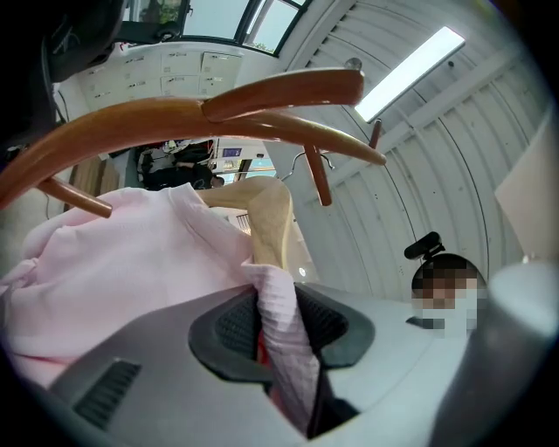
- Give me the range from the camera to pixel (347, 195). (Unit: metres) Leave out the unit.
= 1.55
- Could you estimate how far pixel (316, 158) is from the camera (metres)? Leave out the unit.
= 0.15
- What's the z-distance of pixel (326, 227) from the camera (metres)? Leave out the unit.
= 1.97
